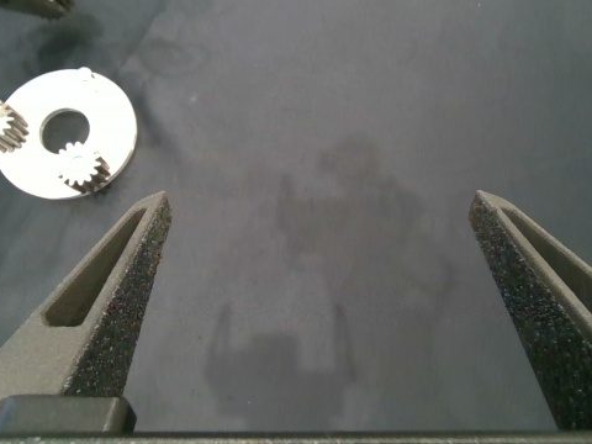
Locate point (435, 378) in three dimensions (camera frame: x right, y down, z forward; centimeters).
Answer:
(12.4, 14.0, 36.0)

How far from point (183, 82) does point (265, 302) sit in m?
0.242

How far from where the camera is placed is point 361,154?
40.6 cm

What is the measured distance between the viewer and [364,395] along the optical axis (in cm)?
35.3

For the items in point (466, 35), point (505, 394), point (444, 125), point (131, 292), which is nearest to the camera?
point (131, 292)

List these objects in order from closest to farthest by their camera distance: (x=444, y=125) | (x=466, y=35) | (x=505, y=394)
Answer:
(x=505, y=394)
(x=444, y=125)
(x=466, y=35)

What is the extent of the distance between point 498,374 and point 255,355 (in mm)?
220

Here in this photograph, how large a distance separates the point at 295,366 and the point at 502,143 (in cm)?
30.7

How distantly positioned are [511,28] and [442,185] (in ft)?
0.693

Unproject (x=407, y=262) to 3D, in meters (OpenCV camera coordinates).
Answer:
(0.105, 0.038, 0.383)

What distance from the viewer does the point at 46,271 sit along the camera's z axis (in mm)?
360

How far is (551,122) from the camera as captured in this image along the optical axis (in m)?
0.430

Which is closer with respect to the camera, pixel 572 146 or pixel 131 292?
pixel 131 292

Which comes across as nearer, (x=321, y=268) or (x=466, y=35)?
(x=321, y=268)

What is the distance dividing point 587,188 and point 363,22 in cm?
29.2

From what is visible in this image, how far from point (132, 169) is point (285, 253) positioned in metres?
0.171

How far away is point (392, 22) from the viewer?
0.447 m

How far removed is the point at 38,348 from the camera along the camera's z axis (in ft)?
0.235

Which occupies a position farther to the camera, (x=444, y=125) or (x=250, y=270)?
(x=444, y=125)

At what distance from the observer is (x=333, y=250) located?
1.251ft

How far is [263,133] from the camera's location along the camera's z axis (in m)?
0.405

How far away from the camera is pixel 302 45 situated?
0.432 metres

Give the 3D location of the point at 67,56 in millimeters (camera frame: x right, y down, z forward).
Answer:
(-242, -176, 413)
